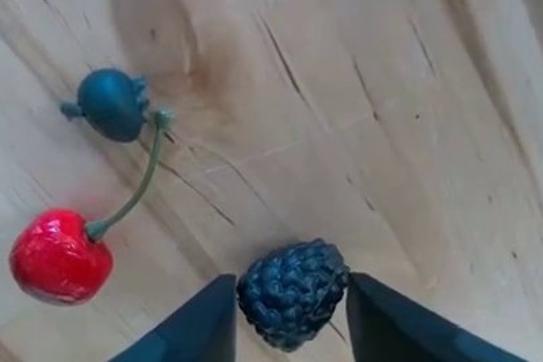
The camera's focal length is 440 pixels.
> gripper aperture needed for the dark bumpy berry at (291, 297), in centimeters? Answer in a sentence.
The width of the dark bumpy berry at (291, 297) is 2.7 centimeters.
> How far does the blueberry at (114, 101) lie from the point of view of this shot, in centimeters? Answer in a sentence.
The camera is separated from the blueberry at (114, 101) by 8.9 centimeters.
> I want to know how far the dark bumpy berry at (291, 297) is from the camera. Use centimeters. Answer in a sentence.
Measured from the camera, the dark bumpy berry at (291, 297) is 9.9 centimeters away.
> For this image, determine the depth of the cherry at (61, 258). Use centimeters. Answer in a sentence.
From the lens, the cherry at (61, 258) is about 10.0 centimeters away.
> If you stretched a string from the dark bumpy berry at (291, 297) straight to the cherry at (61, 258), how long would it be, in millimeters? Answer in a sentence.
The dark bumpy berry at (291, 297) and the cherry at (61, 258) are 53 millimeters apart.
